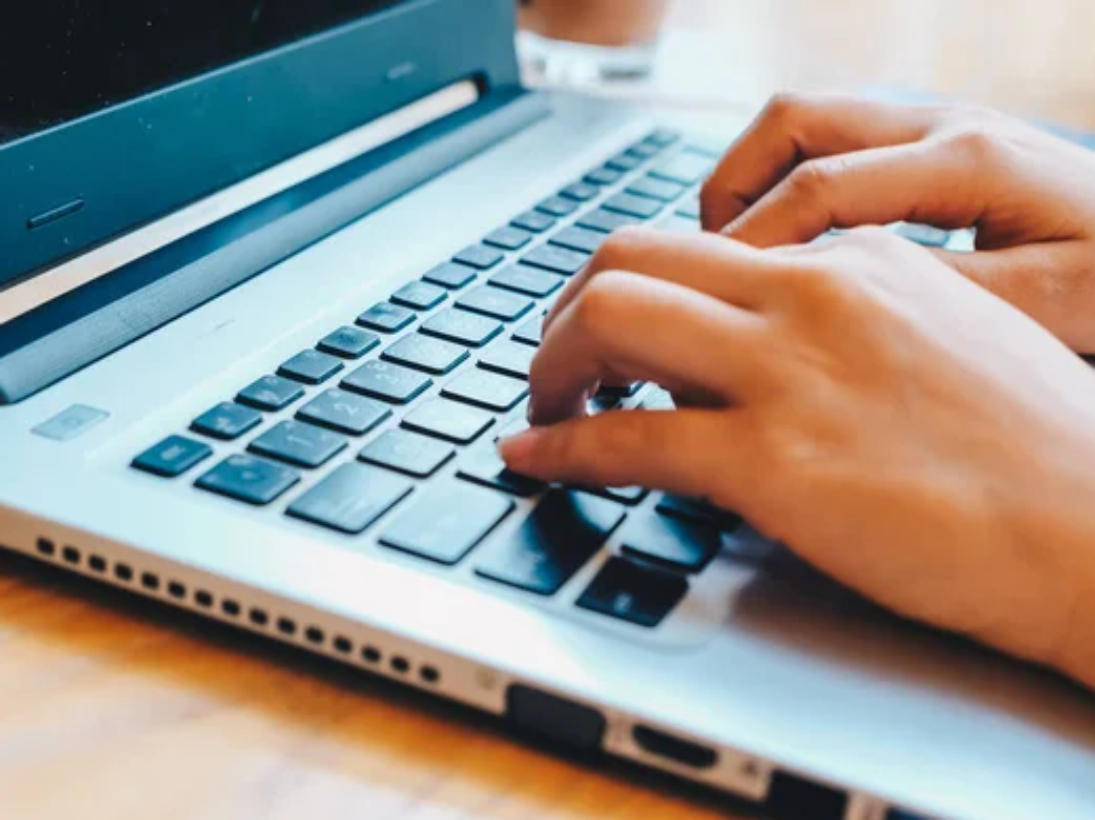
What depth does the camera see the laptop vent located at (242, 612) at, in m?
0.338 m
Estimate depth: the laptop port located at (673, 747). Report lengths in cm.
31.9 cm
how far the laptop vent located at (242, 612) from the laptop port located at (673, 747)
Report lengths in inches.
3.1 in
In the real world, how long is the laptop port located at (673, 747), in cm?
1.4 cm
